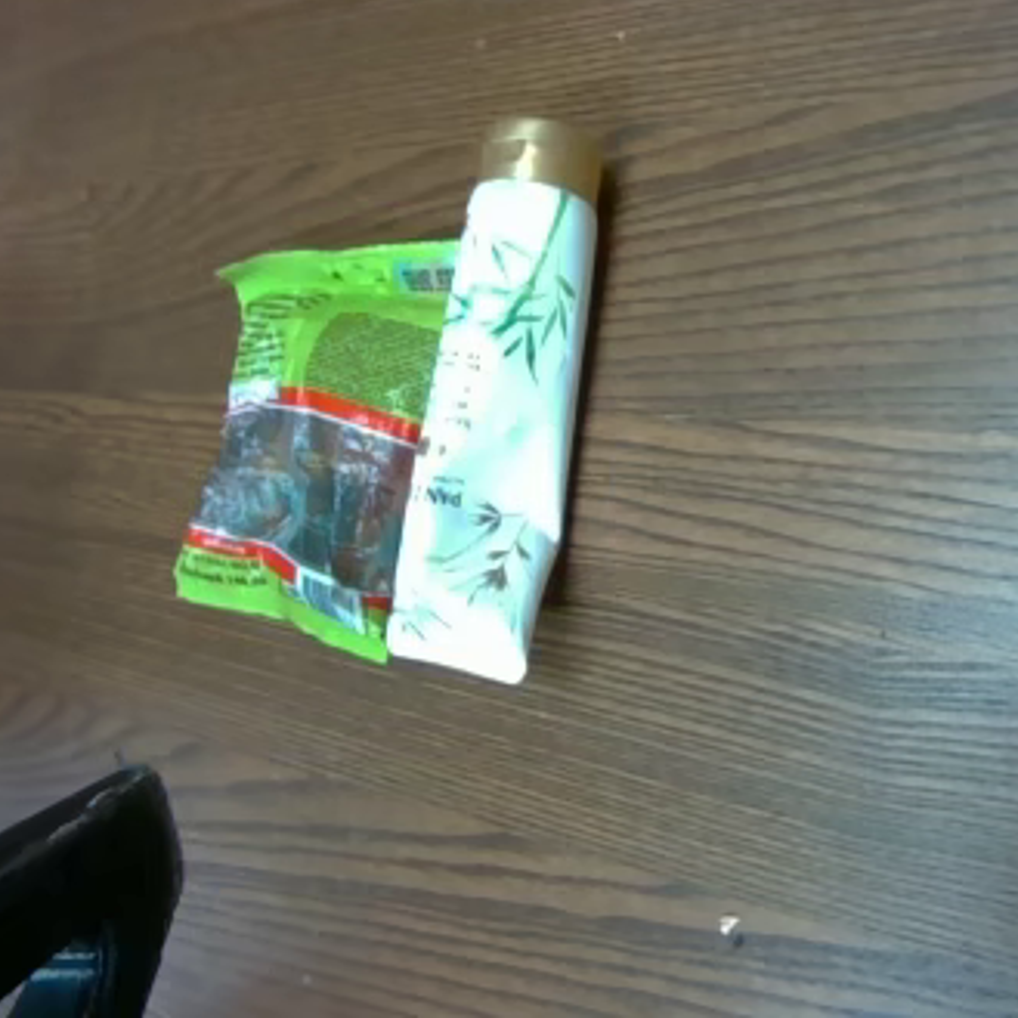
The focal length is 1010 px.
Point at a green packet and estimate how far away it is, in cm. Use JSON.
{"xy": [298, 527], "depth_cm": 41.7}
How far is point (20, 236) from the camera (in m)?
0.61
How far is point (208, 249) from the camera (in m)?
0.52
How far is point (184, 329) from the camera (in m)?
0.52
